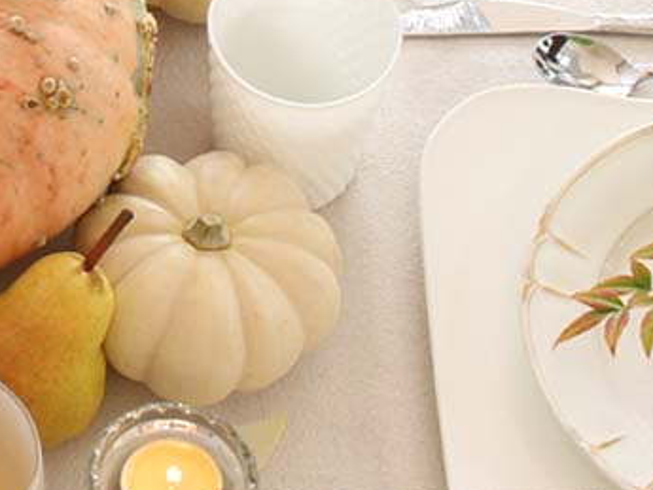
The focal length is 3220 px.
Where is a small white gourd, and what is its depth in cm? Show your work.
Position in the image: (214, 277)
Endpoints: (154, 154), (265, 385)
Size in pixels = sqrt((265 - 154)**2 + (385 - 154)**2) = 256 px
Physical size ~ 10.6 cm
Distance = focal length * physical size / size in pixels = 3220 * 10.6 / 256 = 133.3 cm
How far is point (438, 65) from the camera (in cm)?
145.7
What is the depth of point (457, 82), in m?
1.451
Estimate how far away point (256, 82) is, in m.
1.415
